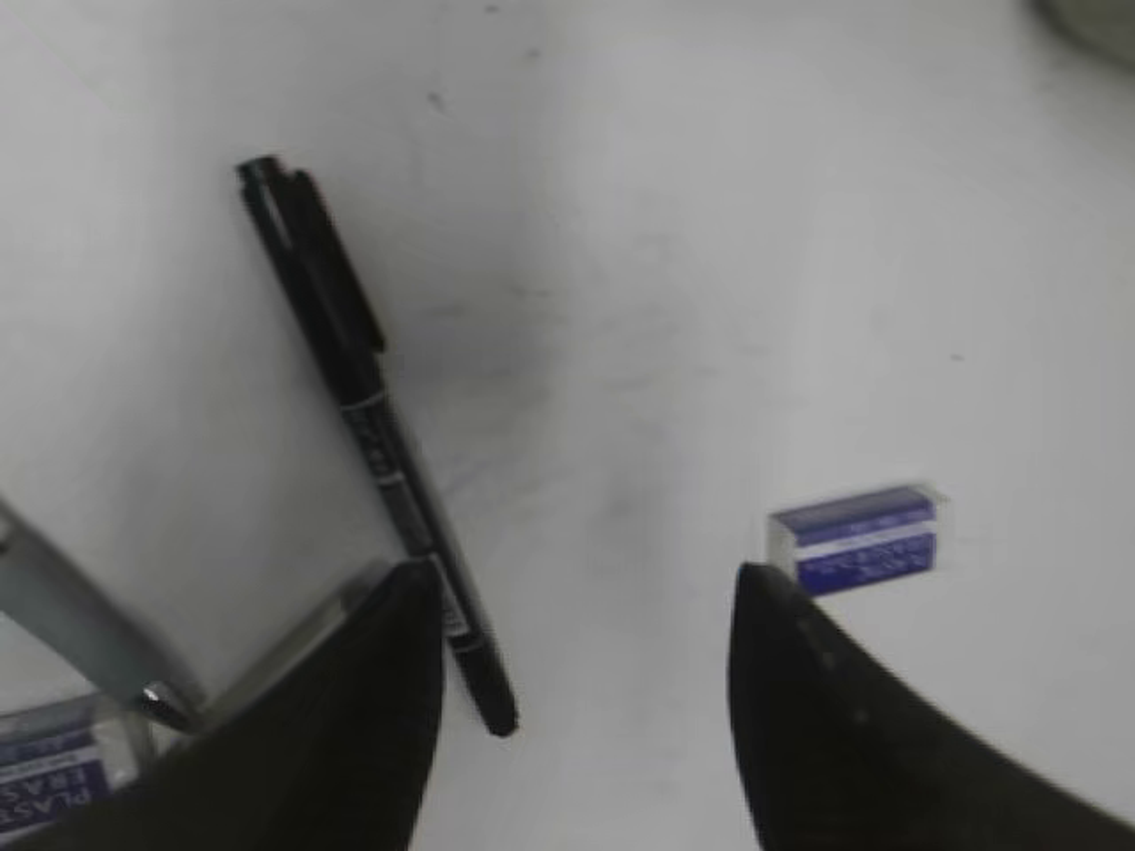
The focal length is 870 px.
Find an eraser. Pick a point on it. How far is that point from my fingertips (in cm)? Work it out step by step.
Where the fingertips would meet: pixel (587, 650), depth ≈ 12.0 cm
Eraser: pixel (864, 539), depth ≈ 22.6 cm
Forward = object depth − fingertip depth = 22.6 − 12.0 = 10.6 cm
Right of the fingertips ≈ 7.4 cm
Down from the fingertips ≈ 0.3 cm
Total distance = √(forward² + right² + down²) = √(10.6² + 7.4² + 0.3²) = 12.9 cm
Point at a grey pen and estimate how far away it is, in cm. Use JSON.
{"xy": [48, 598], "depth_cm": 16.6}
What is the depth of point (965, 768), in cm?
7.2
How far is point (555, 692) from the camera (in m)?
0.219
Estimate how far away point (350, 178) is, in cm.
17.4
